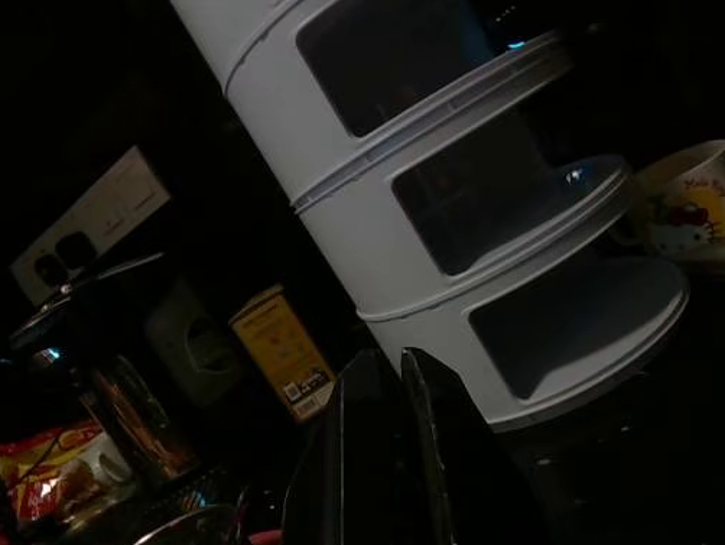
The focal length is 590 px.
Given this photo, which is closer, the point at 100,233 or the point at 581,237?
the point at 581,237

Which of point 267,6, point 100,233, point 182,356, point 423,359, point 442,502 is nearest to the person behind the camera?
point 442,502

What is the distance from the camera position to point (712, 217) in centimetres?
45.2

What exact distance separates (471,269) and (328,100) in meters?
0.144

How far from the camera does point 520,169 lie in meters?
0.537

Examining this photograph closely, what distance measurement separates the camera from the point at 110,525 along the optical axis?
0.651 m

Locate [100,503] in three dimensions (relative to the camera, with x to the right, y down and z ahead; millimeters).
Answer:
(-336, 296, 726)

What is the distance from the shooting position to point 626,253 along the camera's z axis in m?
0.527

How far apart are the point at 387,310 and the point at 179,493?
0.331m

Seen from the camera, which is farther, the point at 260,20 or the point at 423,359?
the point at 260,20

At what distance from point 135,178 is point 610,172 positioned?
586 mm

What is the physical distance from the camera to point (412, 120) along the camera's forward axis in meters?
0.370

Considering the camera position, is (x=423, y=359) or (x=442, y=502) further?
(x=423, y=359)

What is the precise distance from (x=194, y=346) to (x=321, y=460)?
1.828ft

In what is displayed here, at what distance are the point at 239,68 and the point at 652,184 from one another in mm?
333

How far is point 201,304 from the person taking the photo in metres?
0.641

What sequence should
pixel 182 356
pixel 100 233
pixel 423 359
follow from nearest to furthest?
pixel 423 359, pixel 182 356, pixel 100 233

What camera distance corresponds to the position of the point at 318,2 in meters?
0.358

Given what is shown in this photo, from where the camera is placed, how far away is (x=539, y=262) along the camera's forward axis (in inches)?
14.97

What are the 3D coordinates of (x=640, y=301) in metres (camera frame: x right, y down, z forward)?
(0.208, 0.022, 0.442)

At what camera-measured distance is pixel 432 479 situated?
0.229 feet

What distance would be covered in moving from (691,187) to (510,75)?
18.4 centimetres

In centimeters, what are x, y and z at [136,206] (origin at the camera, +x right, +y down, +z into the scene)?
(-30.3, -8.9, 76.7)
